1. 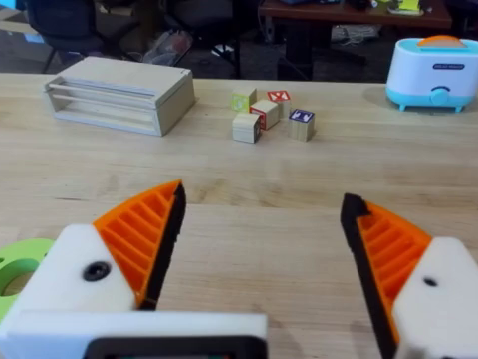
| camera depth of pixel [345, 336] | 288 mm. |
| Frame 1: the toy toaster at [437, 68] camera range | 493 mm. |
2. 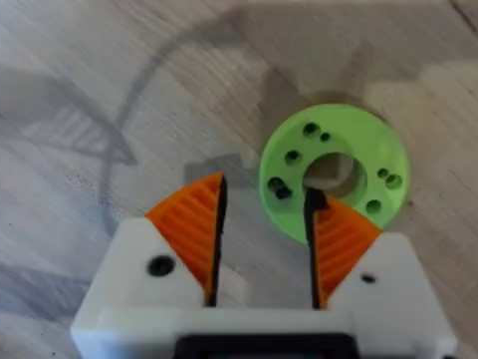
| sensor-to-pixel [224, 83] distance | 216 mm. |
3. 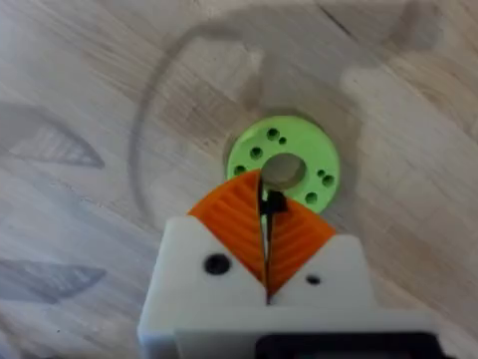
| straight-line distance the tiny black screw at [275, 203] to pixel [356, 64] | 149 mm. |
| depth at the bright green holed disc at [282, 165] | 292 mm. |
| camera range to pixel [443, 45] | 260 mm. |
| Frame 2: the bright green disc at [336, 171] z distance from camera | 227 mm. |
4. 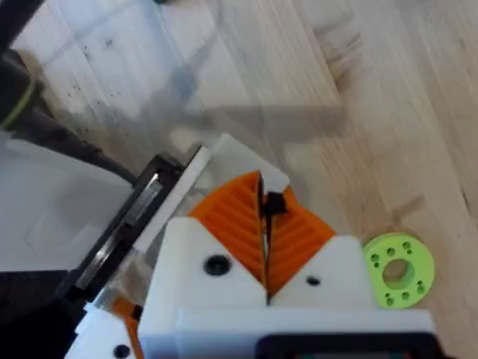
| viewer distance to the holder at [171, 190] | 213 mm. |
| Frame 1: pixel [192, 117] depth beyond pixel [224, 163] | 90 mm. |
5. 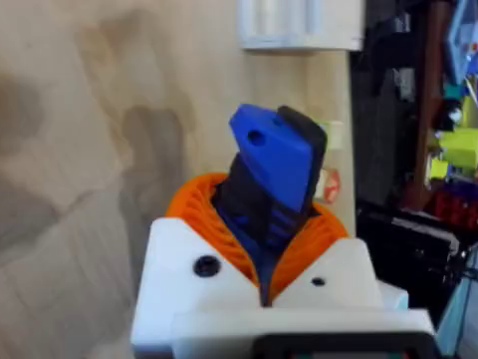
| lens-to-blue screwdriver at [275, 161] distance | 154 mm. |
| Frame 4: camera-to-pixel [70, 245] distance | 193 mm. |
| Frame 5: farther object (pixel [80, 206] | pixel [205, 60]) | Pixel [205, 60]. |
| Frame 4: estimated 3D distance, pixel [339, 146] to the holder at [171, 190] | 245 mm. |
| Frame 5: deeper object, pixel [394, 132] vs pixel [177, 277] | Pixel [394, 132]. |
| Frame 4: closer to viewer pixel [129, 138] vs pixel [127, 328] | Pixel [127, 328]. |
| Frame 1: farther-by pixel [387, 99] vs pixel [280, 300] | 263 mm. |
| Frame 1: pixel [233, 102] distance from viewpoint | 557 mm. |
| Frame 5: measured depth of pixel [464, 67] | 1209 mm. |
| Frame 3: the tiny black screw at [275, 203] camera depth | 180 mm. |
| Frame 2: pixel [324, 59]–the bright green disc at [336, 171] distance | 68 mm. |
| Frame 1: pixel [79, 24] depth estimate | 2006 mm. |
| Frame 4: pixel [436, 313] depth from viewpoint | 435 mm. |
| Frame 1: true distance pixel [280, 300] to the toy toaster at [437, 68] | 398 mm. |
